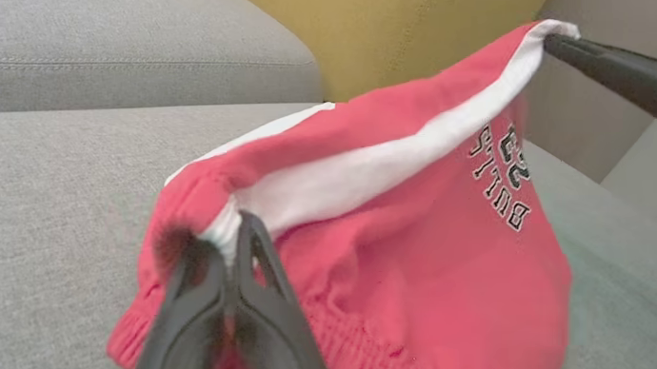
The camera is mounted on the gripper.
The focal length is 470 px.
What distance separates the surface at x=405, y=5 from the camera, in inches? 27.1 inches
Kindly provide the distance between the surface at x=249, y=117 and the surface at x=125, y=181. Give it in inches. 6.1 inches
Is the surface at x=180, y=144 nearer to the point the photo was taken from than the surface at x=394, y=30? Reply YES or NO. YES
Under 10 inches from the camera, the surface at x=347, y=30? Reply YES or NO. NO
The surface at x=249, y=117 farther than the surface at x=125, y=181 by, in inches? 5.4 inches
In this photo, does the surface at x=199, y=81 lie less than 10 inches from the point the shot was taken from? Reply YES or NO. NO
